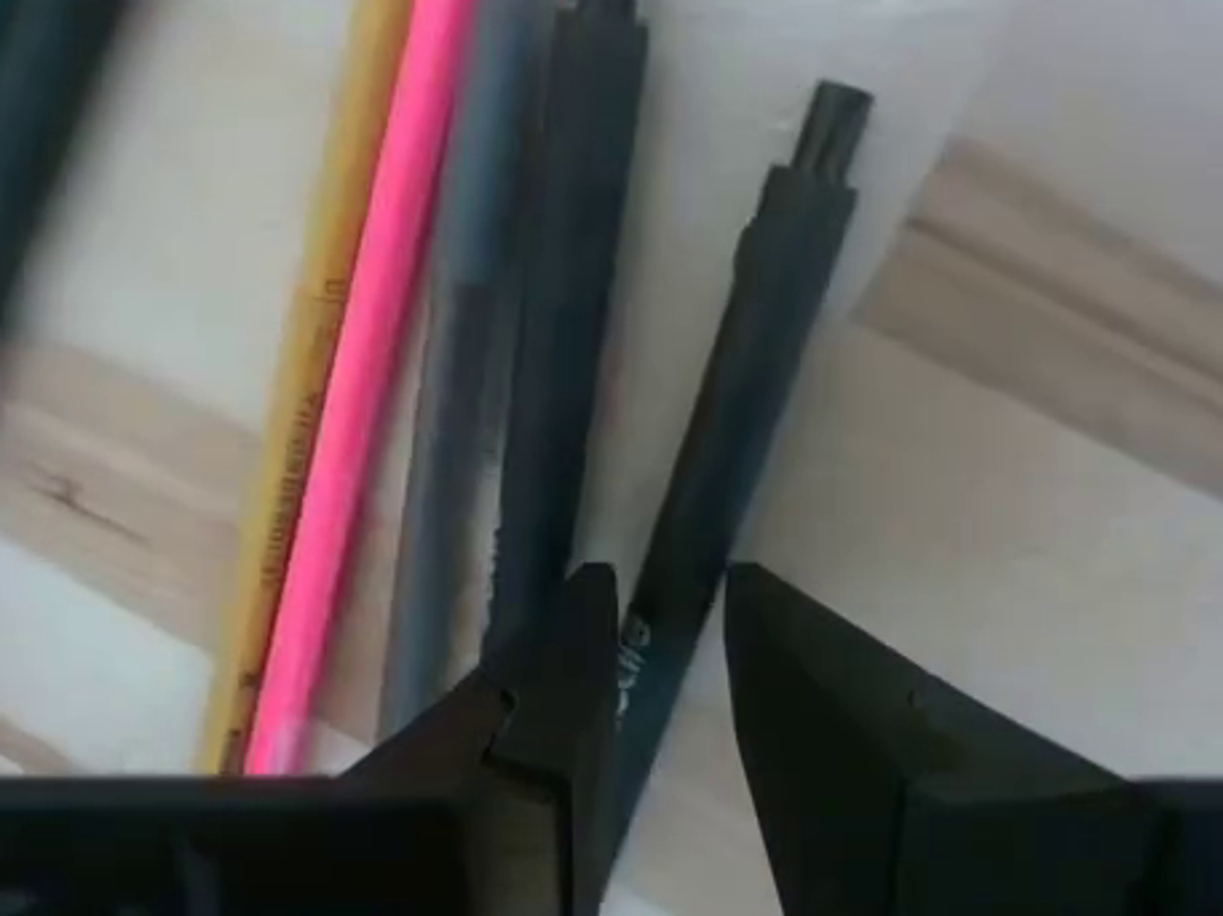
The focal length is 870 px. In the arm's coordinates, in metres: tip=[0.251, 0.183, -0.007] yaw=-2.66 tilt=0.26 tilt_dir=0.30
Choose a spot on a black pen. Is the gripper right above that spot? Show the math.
Black pen: at (737, 470)
Spot straight below the gripper: (677, 590)
Error right in the picture ≈ 0.007 m
Error up in the picture ≈ 0.016 m
Picture right, in the arm's axes = (cos(yaw), sin(yaw)) = (cos(-2.66), sin(-2.66)) = (-0.886, -0.463)
Picture up, in the arm's axes = (-sin(yaw), cos(yaw)) = (0.463, -0.886)
Move = error right * picture right + error up * picture up = 0.007 * (-0.886, -0.463) + 0.016 * (0.463, -0.886) = (0.001, -0.017) m
Goal = tip + move = (0.251, 0.183) + (0.001, -0.017) = (0.252, 0.166) m
Distance to move = sqrt(0.001^2 + (-0.017)^2) = 0.017 m
Lined up (within 0.02 m)? 0.017 < 0.02, so yes
